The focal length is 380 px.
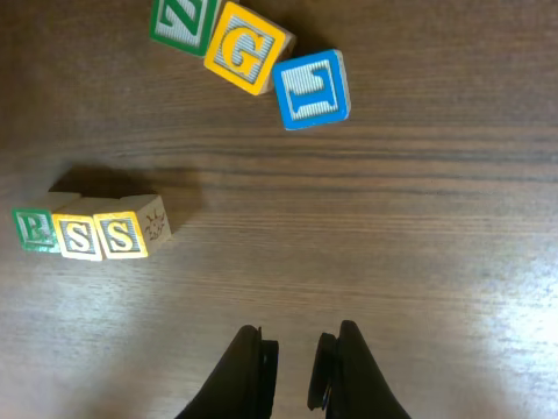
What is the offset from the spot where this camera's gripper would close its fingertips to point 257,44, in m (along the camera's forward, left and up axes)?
(0.071, 0.008, 0.107)

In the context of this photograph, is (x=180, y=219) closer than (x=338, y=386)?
No

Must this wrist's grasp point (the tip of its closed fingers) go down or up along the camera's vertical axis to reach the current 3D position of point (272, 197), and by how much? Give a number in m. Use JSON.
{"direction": "up", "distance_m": 0.042}

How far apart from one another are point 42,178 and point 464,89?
0.266m

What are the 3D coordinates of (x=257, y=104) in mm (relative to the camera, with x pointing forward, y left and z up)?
(206, 12, 57)

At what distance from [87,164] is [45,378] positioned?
0.229 meters

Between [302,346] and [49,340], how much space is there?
224 millimetres

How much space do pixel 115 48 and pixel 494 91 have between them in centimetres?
20.1

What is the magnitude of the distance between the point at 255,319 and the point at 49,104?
7.65 inches

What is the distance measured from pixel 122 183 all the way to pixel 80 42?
0.281ft

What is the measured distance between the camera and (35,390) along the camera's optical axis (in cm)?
35.4

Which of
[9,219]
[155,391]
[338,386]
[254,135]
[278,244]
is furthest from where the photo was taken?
[155,391]

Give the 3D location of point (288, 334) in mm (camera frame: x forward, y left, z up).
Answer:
(262, -7, -87)

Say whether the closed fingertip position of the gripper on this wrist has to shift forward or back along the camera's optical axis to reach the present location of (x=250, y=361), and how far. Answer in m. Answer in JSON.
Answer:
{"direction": "back", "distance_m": 0.023}

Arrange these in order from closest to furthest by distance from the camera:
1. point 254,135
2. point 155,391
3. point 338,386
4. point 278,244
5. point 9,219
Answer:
point 338,386
point 254,135
point 278,244
point 9,219
point 155,391

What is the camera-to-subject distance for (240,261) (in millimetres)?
248

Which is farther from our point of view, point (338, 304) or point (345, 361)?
point (338, 304)

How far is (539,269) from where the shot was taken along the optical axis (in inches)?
8.17

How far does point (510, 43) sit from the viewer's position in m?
0.171

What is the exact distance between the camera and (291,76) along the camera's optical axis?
6.62 inches

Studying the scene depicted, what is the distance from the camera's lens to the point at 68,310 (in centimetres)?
30.1

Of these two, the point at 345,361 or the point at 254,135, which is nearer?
the point at 345,361

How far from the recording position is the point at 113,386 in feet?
1.070

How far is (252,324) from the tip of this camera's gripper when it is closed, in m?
0.177

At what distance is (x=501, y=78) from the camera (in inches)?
6.98

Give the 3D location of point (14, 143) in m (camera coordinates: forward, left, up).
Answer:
(0.250, 0.179, 0.044)

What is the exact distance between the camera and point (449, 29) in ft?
0.572
